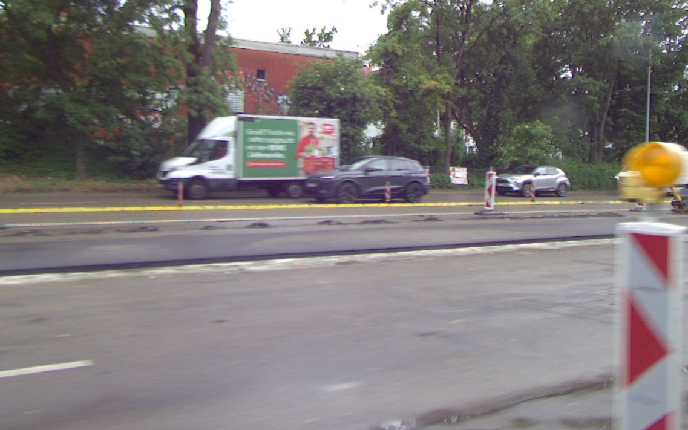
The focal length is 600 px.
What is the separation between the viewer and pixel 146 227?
11.3 meters

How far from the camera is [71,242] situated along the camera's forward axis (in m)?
9.15

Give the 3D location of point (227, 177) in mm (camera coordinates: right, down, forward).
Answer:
(-4113, -1267, 20855)

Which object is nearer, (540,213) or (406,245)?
(406,245)

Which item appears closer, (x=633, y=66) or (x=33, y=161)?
(x=33, y=161)

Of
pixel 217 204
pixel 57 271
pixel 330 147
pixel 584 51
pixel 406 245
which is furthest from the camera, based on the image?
pixel 584 51

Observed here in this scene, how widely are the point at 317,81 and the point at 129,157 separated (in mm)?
8744

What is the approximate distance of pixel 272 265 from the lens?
8618 millimetres

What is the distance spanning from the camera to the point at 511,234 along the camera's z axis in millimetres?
12640

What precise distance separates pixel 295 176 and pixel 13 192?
9.54 m

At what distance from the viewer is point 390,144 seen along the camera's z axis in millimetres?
30929

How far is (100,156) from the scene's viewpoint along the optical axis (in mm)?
23124

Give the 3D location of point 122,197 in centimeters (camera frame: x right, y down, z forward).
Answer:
(-676, -51, 1803)

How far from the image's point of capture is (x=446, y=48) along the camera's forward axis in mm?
36923

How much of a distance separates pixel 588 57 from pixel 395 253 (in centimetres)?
3124

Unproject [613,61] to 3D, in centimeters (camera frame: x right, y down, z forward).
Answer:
(1660, -910, 3651)

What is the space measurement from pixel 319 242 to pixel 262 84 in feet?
80.0

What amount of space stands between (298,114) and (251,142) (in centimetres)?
212

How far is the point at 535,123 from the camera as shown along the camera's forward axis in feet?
108

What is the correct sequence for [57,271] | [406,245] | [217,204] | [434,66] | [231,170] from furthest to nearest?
[434,66]
[231,170]
[217,204]
[406,245]
[57,271]

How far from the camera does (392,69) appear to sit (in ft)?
101

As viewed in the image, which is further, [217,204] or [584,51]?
[584,51]

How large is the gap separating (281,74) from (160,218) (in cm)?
2203
